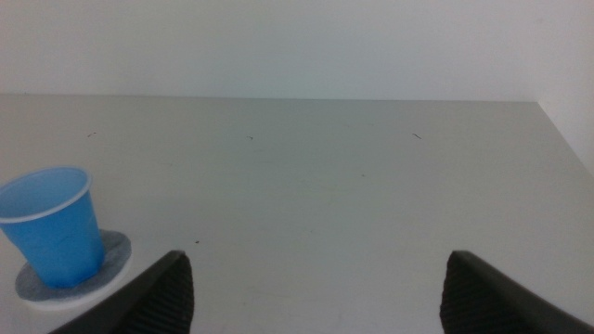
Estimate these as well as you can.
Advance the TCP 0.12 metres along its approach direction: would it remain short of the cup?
Yes.
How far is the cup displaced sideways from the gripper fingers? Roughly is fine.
0.18 metres to the left.
